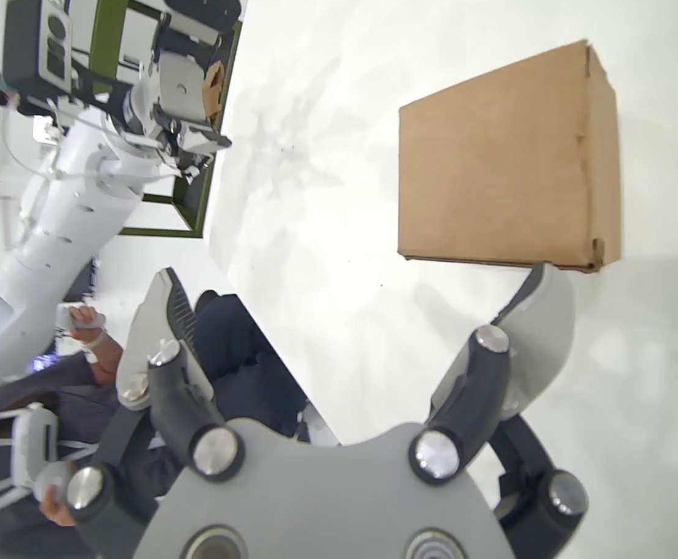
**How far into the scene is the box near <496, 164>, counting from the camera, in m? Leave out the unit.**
0.12

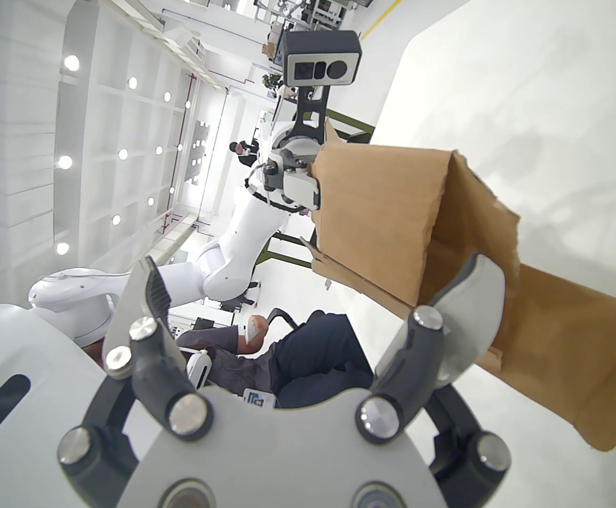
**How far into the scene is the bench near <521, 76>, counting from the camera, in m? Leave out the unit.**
0.26

